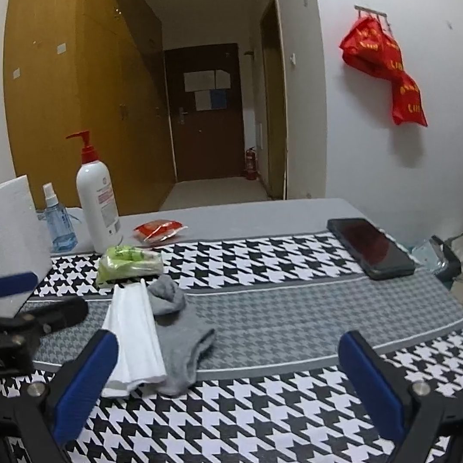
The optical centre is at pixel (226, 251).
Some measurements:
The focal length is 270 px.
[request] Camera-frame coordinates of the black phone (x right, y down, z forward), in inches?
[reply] (8.0, 0.1, 12.3)
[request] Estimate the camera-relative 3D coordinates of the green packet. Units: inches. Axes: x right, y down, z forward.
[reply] (-5.1, 0.4, 12.3)
